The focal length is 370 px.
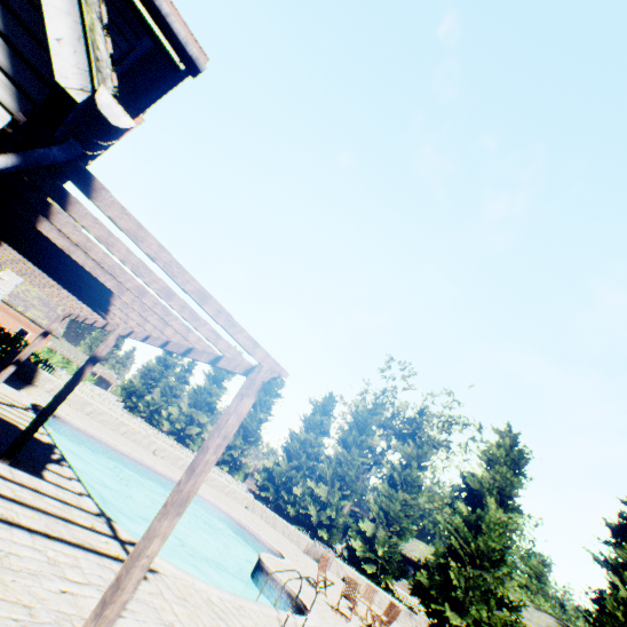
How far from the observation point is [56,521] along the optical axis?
18.1 feet

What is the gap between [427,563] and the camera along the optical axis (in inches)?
941

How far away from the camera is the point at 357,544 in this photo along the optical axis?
24785 mm

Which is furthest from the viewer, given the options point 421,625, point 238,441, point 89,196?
point 238,441

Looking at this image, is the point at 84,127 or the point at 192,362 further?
the point at 192,362

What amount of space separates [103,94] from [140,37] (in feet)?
10.1

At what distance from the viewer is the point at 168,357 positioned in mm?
55265

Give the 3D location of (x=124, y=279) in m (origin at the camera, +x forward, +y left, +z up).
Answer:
(4.59, 2.43, 0.43)

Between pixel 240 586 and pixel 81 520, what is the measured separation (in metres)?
14.8

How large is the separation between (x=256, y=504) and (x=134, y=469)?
1387 cm

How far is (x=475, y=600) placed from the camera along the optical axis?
21145 millimetres

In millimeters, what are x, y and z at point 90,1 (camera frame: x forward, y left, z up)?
(2200, 1400, 1958)

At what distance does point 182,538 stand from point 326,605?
10.7 metres

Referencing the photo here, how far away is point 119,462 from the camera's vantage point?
17.4m

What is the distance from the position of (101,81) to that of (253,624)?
834 centimetres

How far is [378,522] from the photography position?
2587 centimetres

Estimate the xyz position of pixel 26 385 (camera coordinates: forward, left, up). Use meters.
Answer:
(17.27, 13.86, -3.45)

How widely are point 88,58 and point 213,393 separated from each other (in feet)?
144

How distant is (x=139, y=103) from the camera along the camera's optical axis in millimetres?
6056

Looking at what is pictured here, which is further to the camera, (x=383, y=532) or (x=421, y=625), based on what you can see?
(x=383, y=532)

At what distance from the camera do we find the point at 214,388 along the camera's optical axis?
44.3 meters

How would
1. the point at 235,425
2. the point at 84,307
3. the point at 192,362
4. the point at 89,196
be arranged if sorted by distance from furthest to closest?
the point at 192,362 > the point at 84,307 > the point at 235,425 > the point at 89,196

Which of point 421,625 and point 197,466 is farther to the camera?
point 421,625
